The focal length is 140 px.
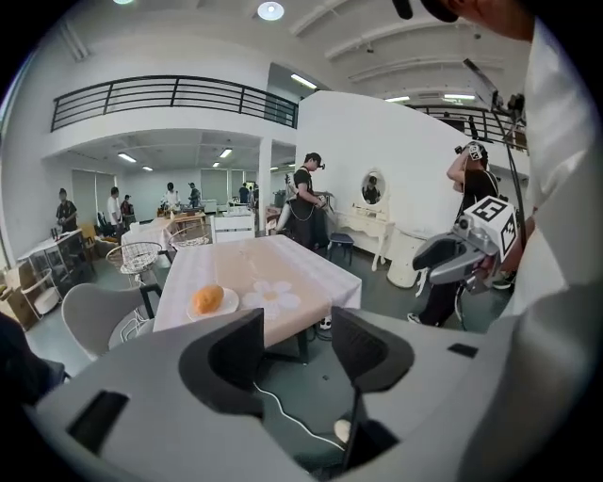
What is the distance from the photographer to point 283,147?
3834 mm

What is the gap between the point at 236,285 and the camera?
18.19 inches

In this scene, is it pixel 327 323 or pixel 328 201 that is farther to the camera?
pixel 328 201

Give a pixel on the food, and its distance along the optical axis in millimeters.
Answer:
(207,299), 310 millimeters

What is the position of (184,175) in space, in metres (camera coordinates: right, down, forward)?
(-4.837, -2.675, 4.594)

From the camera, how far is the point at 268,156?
325.6 cm

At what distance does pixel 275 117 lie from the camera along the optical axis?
3214 mm

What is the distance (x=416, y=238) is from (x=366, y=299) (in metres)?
0.946

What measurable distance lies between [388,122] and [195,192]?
6.807m

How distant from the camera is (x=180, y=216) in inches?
110.53

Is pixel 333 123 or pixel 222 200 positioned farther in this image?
pixel 222 200

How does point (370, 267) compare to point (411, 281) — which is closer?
point (411, 281)

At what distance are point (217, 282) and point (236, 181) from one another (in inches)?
227.94

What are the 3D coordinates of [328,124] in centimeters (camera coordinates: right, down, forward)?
(61.8, -264.3, 269.4)

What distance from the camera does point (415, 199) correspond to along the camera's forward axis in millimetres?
1801

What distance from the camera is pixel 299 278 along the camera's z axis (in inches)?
21.46

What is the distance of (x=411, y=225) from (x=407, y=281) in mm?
899

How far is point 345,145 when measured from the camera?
2.520 metres
